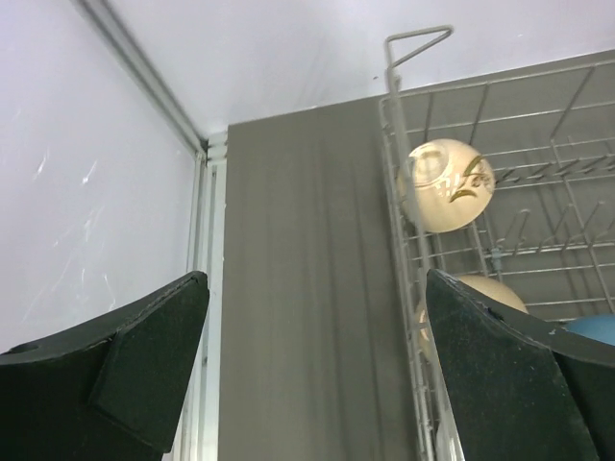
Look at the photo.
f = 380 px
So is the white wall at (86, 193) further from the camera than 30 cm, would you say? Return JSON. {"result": true}
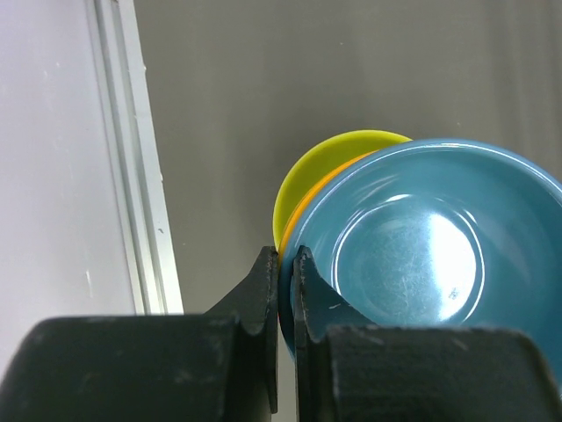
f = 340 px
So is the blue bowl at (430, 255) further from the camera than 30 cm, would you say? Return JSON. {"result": false}
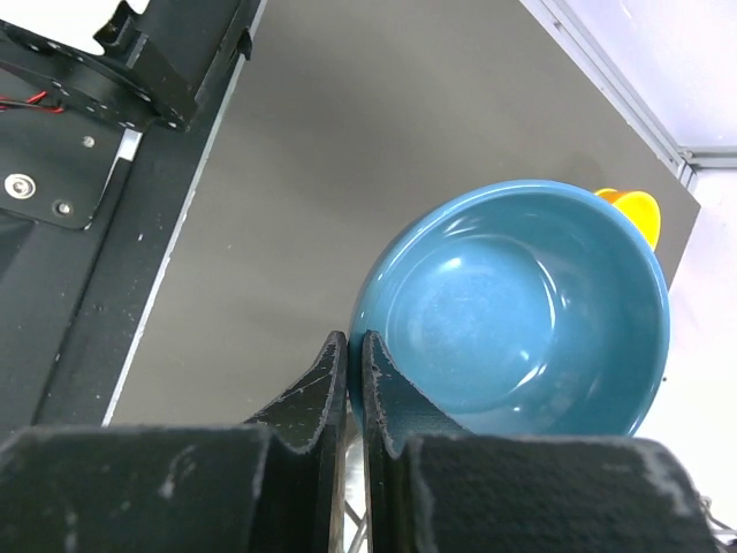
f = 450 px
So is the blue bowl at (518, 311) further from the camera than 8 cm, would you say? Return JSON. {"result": true}
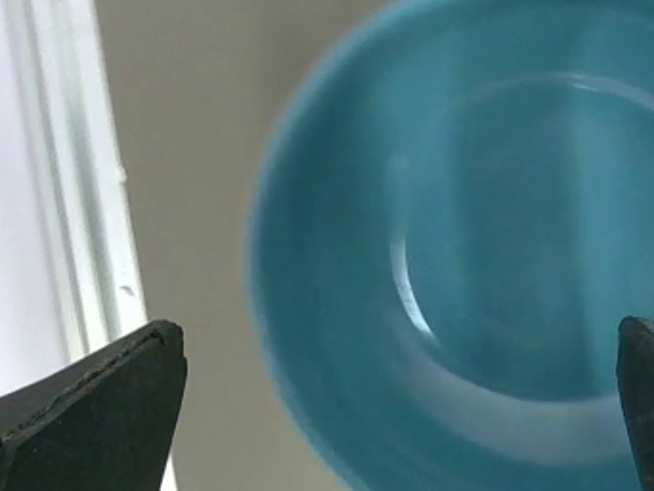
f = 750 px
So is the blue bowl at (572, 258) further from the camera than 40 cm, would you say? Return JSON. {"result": false}
